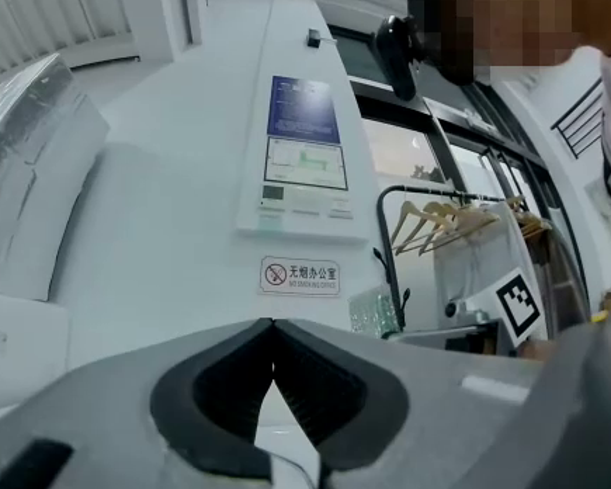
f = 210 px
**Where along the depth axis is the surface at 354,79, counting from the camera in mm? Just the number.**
1771

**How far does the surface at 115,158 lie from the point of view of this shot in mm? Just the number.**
590

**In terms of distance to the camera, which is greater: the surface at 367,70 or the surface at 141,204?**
surface at 367,70

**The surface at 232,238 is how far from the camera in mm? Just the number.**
635

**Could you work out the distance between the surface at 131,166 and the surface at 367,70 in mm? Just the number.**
2783

